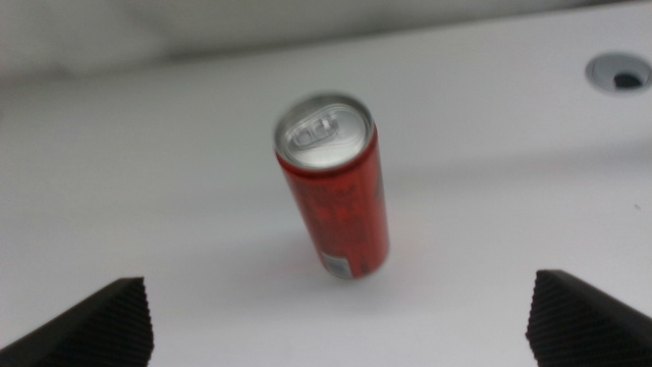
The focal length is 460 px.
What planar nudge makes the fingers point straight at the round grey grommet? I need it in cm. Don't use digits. Right: twenty-six centimetres and up: two centimetres
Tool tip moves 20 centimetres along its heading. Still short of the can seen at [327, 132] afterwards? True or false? False
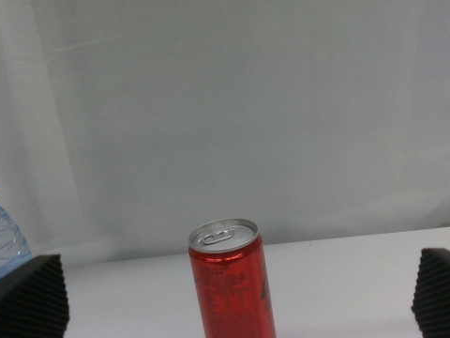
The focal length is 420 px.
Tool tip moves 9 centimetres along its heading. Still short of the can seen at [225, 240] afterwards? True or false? True
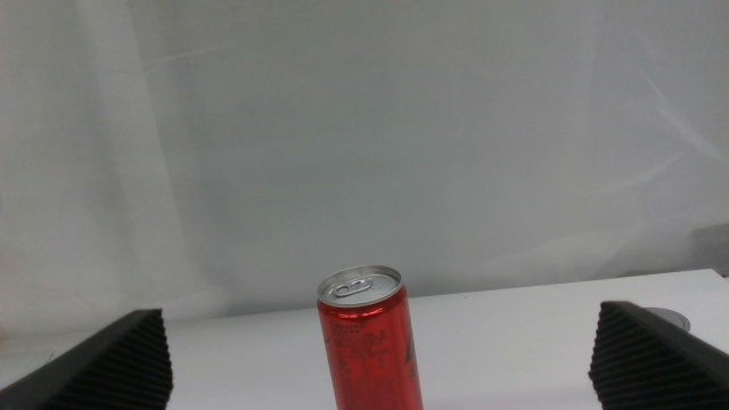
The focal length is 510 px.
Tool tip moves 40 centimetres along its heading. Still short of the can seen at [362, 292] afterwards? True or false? False
